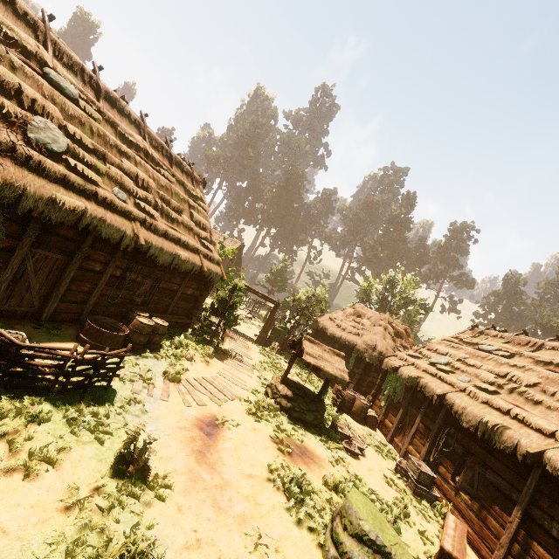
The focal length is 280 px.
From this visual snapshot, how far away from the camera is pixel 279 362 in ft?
59.6

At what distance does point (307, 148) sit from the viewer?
70062 millimetres

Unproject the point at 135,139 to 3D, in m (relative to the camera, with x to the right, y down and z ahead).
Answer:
(-5.70, -5.56, 11.09)

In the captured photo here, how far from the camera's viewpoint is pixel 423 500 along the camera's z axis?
9.53m

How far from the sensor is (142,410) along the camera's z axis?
6832mm

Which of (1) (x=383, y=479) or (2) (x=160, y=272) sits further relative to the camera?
(2) (x=160, y=272)

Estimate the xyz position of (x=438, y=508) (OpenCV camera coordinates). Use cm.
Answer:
(523, 757, 923)

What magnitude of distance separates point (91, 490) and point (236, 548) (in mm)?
2514

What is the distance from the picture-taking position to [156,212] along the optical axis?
1065 centimetres

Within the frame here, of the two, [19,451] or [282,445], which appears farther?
[282,445]

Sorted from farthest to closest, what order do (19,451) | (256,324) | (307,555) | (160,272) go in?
1. (256,324)
2. (160,272)
3. (307,555)
4. (19,451)

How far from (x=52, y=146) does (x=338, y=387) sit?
15.7 meters

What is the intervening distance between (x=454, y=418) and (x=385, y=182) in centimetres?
7249

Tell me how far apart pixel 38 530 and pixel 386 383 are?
16.4 meters

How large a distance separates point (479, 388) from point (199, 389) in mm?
10870

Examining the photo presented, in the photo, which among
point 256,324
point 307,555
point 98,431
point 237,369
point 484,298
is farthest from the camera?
point 484,298

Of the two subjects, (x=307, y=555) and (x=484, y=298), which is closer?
(x=307, y=555)

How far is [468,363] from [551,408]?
454 cm

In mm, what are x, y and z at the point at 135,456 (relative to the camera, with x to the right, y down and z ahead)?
(-2576, 3171, 5012)

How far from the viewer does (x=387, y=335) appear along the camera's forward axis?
19078 mm

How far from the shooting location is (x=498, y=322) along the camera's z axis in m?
52.8

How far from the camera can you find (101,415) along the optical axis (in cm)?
584

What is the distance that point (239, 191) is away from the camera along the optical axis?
63219 millimetres
